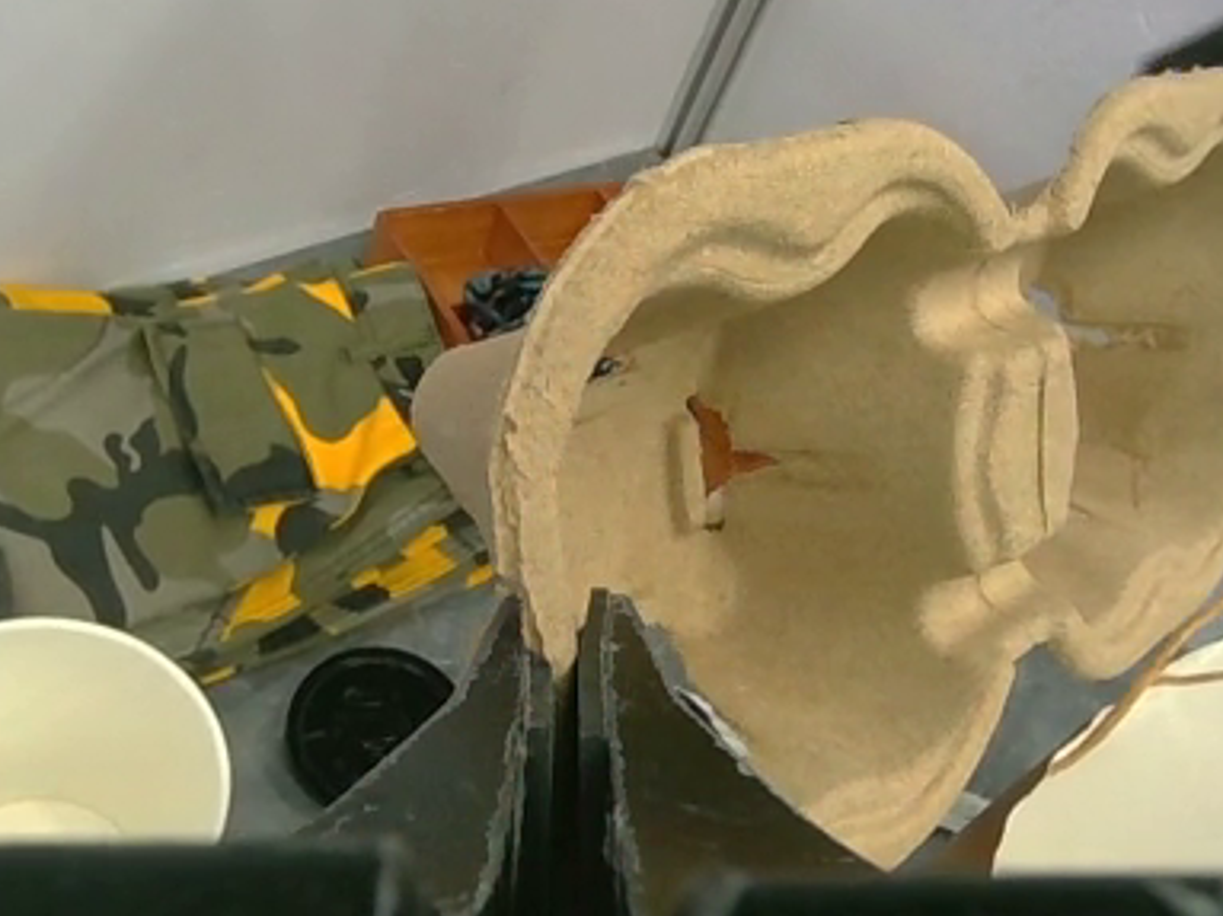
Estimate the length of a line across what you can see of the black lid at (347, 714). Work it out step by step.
Real size ≈ 8.2 cm
Opposite edges: (291, 764), (416, 654)
Size in pixels = √((416 − 291)² + (764 − 654)²) = 167 px
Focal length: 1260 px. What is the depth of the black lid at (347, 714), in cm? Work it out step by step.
Depth = focal length × real size ÷ size in pixels = 1260 × 8.2 ÷ 167 = 61.9 cm
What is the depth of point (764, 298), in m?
0.143
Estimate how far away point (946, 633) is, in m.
0.193
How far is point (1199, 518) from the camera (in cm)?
24.9
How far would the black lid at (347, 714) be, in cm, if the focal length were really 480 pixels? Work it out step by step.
Depth = focal length × real size ÷ size in pixels = 480 × 8.2 ÷ 167 = 23.6 cm
